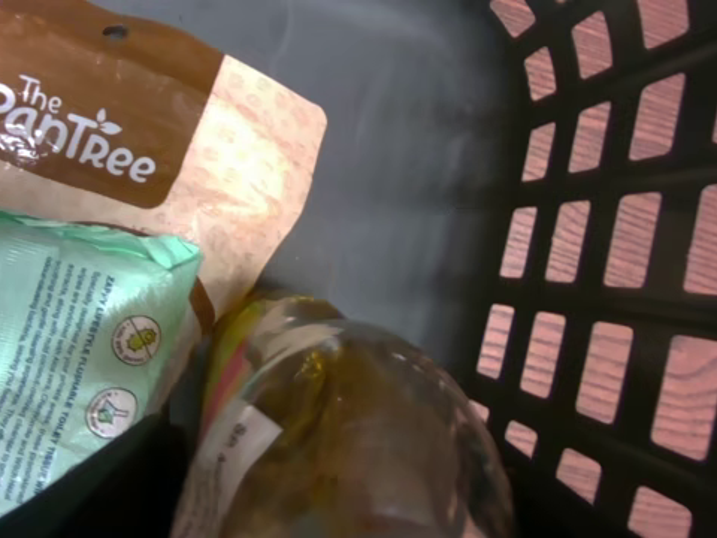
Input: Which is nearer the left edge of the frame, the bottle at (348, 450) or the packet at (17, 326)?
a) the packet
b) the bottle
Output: a) the packet
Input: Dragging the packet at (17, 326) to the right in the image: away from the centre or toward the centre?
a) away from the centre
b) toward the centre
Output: b) toward the centre
